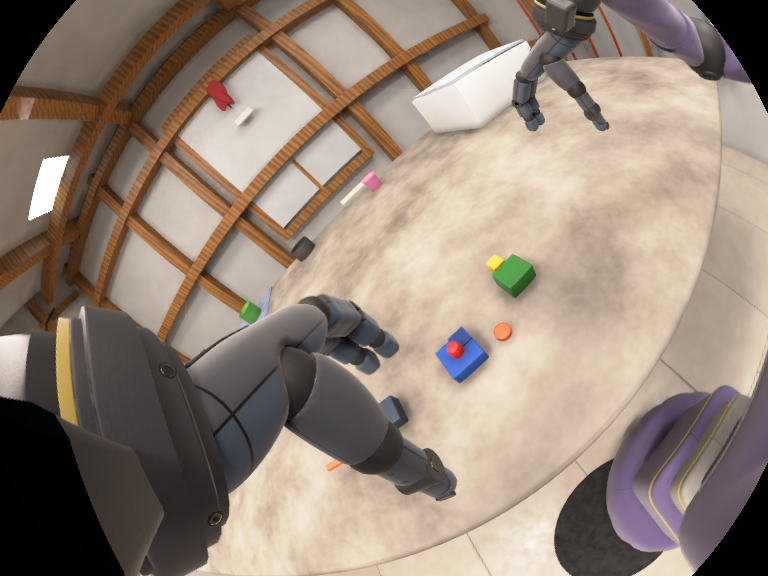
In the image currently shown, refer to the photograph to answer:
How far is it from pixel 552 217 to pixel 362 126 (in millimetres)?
1883

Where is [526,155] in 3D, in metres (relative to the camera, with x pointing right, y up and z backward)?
(0.390, 0.363, -0.554)

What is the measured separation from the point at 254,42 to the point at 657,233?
2.391 metres

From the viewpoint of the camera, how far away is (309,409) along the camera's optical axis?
0.206 feet

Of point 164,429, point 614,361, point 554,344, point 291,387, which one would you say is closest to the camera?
point 164,429

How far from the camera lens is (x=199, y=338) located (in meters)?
2.160

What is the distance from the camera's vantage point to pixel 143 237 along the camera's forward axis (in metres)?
1.463

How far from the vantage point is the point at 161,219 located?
1.558m

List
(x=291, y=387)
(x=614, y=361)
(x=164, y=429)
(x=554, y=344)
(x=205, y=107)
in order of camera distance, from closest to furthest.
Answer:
(x=164, y=429) → (x=291, y=387) → (x=614, y=361) → (x=554, y=344) → (x=205, y=107)

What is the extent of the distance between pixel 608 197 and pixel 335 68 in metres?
2.152

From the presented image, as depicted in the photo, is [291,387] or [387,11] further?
[387,11]

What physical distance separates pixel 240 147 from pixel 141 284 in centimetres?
166.8

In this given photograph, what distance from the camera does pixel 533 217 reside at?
1.413 ft

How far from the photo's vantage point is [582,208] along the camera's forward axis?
354 millimetres

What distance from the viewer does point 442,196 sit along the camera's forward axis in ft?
2.348

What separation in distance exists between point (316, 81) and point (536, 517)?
9.609 feet

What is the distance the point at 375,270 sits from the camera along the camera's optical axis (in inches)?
28.16

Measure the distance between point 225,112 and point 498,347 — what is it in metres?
2.213

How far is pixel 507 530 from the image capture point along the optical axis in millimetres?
600

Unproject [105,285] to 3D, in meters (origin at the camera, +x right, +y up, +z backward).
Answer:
(-2.799, 0.025, -1.439)

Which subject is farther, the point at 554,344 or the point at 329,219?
the point at 329,219

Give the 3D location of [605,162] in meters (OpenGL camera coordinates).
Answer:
(0.480, 0.272, -0.353)

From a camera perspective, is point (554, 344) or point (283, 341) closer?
point (283, 341)
